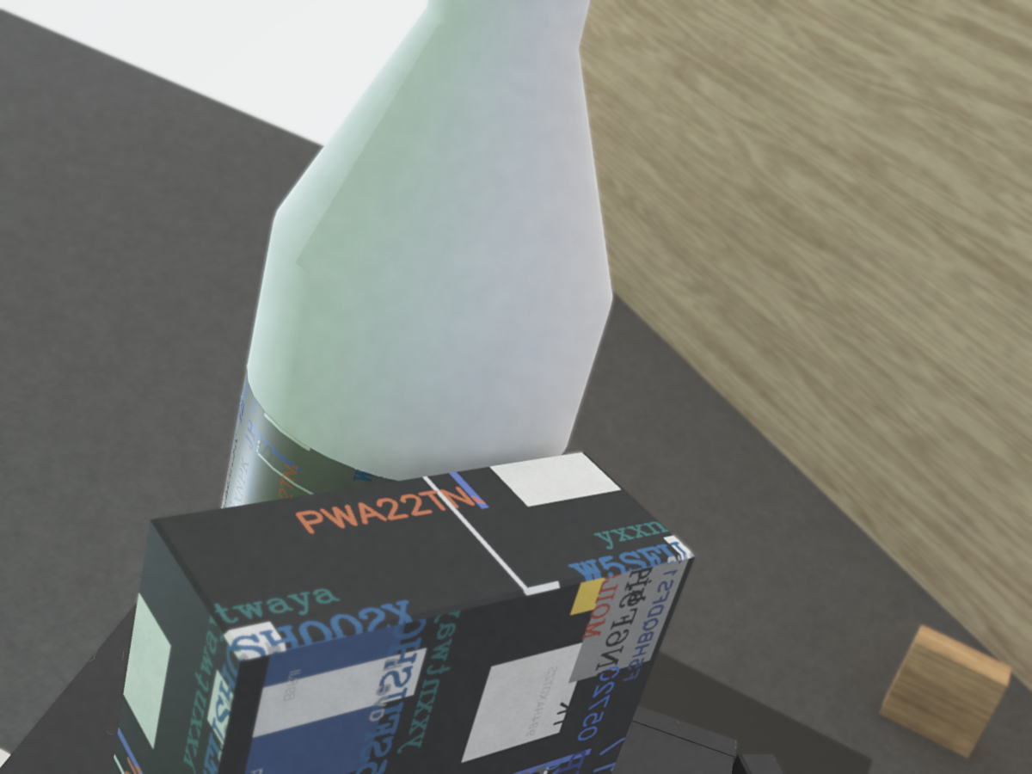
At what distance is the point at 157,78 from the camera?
5498 mm

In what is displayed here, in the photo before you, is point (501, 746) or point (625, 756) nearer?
point (501, 746)

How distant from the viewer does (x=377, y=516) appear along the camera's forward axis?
9.89 inches

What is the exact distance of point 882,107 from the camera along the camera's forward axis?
3657 millimetres

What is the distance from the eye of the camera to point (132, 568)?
2.85 m

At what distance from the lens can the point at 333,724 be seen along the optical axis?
0.759ft

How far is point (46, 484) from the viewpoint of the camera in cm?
302.0

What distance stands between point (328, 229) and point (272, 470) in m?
0.06

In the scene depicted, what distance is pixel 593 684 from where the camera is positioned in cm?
27.2

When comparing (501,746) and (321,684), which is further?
(501,746)

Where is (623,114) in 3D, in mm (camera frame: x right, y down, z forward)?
(370, -940, 4702)

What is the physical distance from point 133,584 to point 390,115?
268.9cm

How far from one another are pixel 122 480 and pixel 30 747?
9.249 ft

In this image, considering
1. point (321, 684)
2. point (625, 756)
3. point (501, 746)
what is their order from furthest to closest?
point (625, 756)
point (501, 746)
point (321, 684)

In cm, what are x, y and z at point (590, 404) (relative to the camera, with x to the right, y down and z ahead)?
(21.8, 5.2, 399.5)

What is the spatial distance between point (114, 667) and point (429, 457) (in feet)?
0.64

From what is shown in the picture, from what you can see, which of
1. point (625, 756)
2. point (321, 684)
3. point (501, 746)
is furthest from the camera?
point (625, 756)

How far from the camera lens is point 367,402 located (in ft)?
0.90

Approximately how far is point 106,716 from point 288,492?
15.7 cm

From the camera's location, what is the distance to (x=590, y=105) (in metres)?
4.88

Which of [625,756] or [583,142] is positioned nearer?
[583,142]

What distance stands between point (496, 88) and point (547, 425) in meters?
0.07

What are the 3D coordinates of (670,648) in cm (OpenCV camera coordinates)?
(34.8, 59.1, 307.1)
